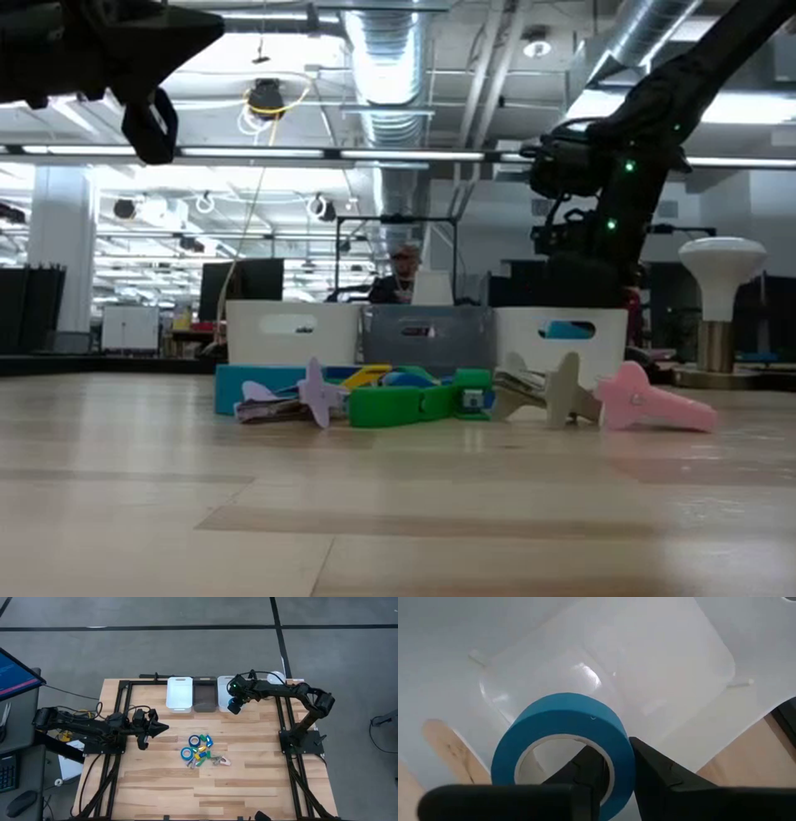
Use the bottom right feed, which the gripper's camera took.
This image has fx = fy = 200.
Q: Looking at this photo, what's the depth of the tape roll at pixel x=563, y=743? (Unit: millimetres) Leave out the unit.
A: 148
Q: How far off is the white bin at pixel x=659, y=665 from whoever took this picture? (Unit: millimetres) Leave out the unit.
A: 157
Q: How far into the scene is the surface at x=442, y=741, counting from the camera? (Unit: millimetres) Leave out the unit.
A: 140
Q: Which of the surface at x=518, y=761 and the surface at x=513, y=638 is the camera farther from?
A: surface at x=513, y=638
Q: What's the depth to the surface at x=690, y=676? (Unit: millimetres) Leave out the unit.
A: 159
Q: What's the distance from my viewpoint to the surface at x=539, y=689? (Unit: millimetres) Leave out the unit.
A: 147
